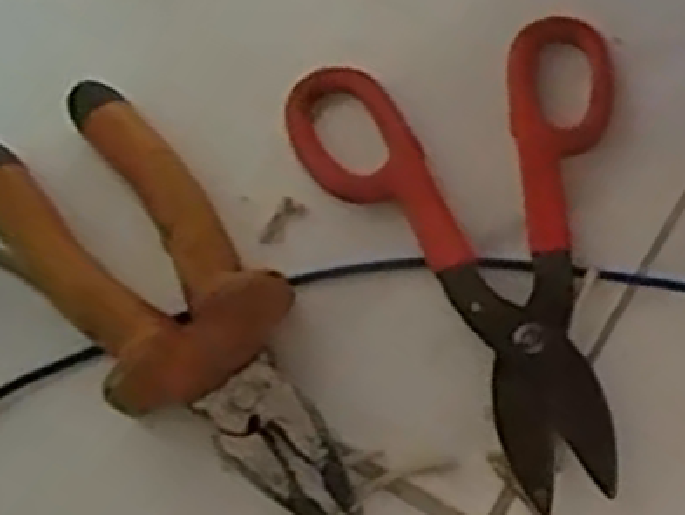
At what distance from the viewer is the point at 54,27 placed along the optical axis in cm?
49.5

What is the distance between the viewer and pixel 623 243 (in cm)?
44.1

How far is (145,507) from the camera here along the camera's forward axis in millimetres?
430

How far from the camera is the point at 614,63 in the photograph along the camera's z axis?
470 mm

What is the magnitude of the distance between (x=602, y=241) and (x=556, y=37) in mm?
89

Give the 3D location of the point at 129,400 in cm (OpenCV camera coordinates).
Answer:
(-6.7, 4.7, 42.0)

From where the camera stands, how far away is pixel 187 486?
43.2cm

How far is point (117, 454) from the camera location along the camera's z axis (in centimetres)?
44.0

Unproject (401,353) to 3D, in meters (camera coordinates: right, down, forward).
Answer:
(0.022, 0.035, 0.441)

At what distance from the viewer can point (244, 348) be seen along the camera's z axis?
1.364 ft

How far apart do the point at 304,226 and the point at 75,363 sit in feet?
0.30

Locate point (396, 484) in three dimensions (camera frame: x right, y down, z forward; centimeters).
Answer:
(1.9, 7.7, 41.4)

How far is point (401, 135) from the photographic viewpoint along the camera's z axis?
1.517 ft

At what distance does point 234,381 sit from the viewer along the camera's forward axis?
0.41 metres
